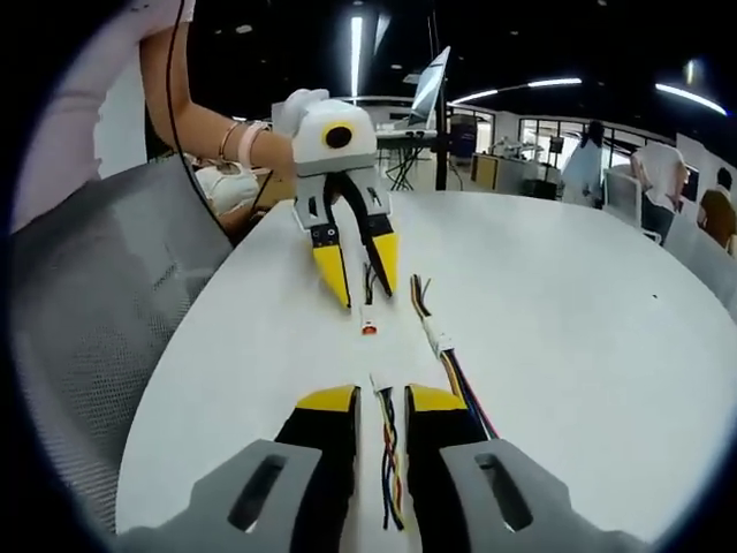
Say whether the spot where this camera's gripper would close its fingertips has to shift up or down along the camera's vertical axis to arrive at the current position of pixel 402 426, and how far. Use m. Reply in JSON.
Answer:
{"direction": "down", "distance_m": 0.022}

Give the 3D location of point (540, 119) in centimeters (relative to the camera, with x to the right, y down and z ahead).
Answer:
(405.7, -394.6, 396.2)

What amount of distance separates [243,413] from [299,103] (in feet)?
0.789

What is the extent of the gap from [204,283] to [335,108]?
0.244m

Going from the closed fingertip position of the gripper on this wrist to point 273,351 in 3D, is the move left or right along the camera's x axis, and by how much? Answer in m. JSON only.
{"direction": "left", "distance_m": 0.083}

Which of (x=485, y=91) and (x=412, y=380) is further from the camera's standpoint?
(x=485, y=91)

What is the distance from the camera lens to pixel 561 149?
261.3 cm

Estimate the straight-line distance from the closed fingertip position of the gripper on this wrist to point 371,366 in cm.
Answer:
2.3

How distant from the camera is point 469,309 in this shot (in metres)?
0.191

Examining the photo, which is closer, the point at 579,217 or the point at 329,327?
the point at 329,327

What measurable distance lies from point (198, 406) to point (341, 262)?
149mm

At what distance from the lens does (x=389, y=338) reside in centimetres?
16.6

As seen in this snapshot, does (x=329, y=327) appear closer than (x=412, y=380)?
No

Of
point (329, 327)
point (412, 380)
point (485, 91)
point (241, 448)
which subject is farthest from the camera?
point (485, 91)

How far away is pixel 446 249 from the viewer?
0.286m

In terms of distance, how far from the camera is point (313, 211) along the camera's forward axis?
19.9 centimetres

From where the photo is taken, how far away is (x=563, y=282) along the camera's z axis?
219mm

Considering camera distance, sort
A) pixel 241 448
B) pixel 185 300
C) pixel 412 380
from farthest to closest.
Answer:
pixel 185 300 → pixel 412 380 → pixel 241 448

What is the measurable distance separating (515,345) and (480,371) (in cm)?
4.0

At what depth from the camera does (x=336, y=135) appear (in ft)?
0.562

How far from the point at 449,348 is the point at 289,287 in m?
0.153

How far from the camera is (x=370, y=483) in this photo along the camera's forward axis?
0.272 feet

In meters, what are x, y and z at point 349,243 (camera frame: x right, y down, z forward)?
(-0.033, -0.045, 0.303)

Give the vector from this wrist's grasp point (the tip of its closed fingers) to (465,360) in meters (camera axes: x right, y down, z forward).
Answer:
(0.048, -0.002, 0.018)

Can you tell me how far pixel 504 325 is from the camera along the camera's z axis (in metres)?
0.171

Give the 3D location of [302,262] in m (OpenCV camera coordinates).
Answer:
(-0.083, -0.019, 0.265)

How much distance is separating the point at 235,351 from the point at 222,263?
185 millimetres
